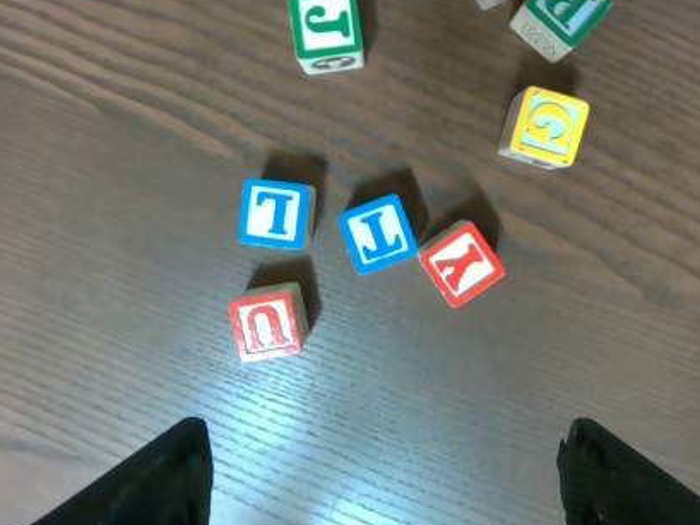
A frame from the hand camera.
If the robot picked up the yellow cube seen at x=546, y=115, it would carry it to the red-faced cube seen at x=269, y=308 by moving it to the left in the frame.
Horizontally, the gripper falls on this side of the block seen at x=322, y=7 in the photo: right
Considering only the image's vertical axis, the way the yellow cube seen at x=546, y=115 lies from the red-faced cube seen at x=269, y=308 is up.
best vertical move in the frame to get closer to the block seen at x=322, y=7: up
